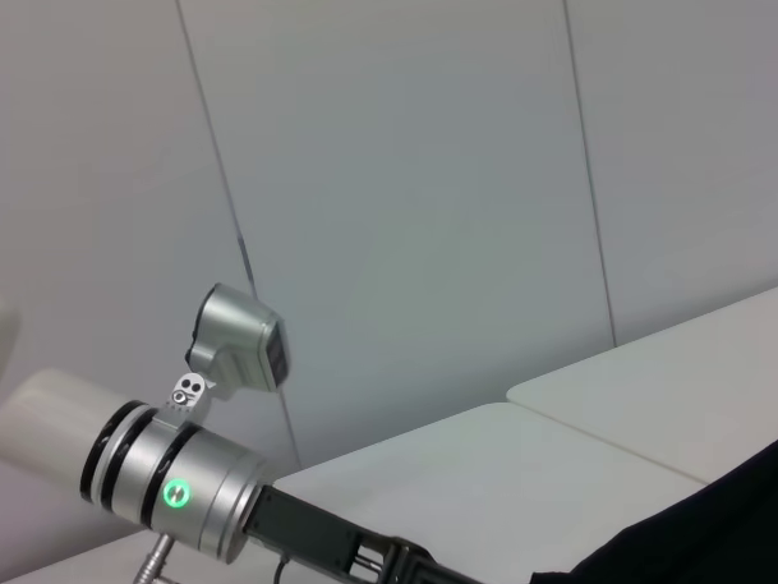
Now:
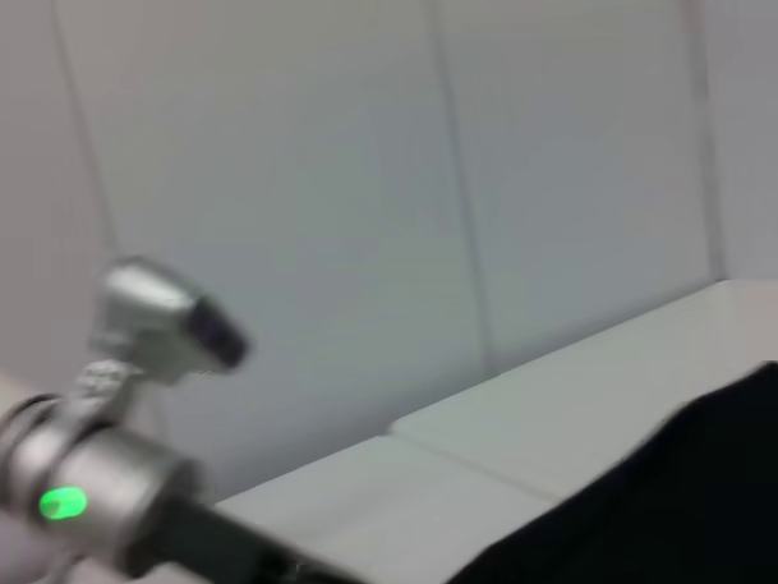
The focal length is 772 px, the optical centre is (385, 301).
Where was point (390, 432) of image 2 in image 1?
[507, 398]
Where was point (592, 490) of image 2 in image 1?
[735, 474]
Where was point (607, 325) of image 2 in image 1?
[740, 296]
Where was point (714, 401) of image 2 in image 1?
out of view
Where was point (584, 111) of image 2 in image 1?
[727, 62]
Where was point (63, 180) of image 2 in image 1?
[184, 132]
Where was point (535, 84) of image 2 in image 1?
[675, 32]
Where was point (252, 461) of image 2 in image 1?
[360, 422]
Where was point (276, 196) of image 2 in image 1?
[393, 150]
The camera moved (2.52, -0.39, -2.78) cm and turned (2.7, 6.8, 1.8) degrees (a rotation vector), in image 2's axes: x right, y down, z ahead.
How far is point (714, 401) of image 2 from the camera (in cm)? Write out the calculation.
Match in image 1: out of view, so can't triangulate
Estimated depth ≈ 70.3 cm
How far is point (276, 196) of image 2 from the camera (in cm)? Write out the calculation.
Match in image 1: (393, 150)
Lens distortion: small
Corrected for the turn = (393, 150) rotated by (-2.7, -6.8, -1.8) degrees = (297, 188)
Parallax in x = 297 - 276 = 21 px
Pixels from centre = 297 - 385 = -88 px
Depth = (focal length · move right - pixels from centre · move ahead) / parallax = (772 · 2.52 - (-88) · (-2.78)) / 21 = (1945.44 - 244.64) / 21 = 1700.8 / 21 = 81.0 cm
